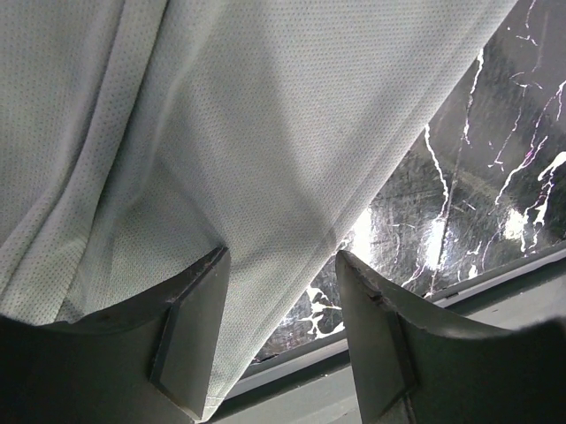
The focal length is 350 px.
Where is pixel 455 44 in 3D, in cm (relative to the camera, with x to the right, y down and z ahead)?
(6.5, -6.5, 13.1)

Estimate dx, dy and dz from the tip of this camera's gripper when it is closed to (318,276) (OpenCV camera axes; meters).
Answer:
(0.020, 0.013, 0.033)

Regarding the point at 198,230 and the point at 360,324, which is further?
the point at 198,230

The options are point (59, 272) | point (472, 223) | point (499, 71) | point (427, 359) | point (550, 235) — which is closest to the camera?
point (427, 359)

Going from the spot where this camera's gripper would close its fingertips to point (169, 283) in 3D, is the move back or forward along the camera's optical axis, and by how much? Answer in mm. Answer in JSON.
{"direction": "back", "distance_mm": 49}

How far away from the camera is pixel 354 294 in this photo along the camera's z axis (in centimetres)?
12.0

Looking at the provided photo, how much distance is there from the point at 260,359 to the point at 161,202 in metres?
0.119

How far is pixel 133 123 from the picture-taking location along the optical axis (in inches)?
4.35

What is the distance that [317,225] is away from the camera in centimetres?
15.6

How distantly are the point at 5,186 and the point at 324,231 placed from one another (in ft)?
0.393

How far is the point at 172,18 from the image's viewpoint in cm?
9.6

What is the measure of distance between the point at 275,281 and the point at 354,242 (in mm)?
45

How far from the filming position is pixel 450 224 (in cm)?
19.6

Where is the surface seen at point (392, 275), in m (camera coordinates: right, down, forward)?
(0.063, 0.035, 0.202)

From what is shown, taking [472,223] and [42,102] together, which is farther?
[472,223]

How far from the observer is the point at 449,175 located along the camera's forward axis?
174 millimetres

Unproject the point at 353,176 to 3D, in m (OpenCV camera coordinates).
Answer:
(0.030, -0.017, 0.149)

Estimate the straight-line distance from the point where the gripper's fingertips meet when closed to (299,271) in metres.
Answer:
0.021

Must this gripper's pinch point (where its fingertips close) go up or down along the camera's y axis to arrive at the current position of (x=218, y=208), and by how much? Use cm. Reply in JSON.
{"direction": "up", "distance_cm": 2.2}

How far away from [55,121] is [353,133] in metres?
0.104

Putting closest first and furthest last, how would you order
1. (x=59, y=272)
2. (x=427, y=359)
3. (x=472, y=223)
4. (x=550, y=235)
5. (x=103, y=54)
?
1. (x=427, y=359)
2. (x=103, y=54)
3. (x=59, y=272)
4. (x=472, y=223)
5. (x=550, y=235)

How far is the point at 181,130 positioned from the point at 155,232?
0.044 metres

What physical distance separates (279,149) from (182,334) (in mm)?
74

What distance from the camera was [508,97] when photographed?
160 millimetres

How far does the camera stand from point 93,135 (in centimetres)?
10.7

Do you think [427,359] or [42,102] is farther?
[42,102]

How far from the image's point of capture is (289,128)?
0.129m
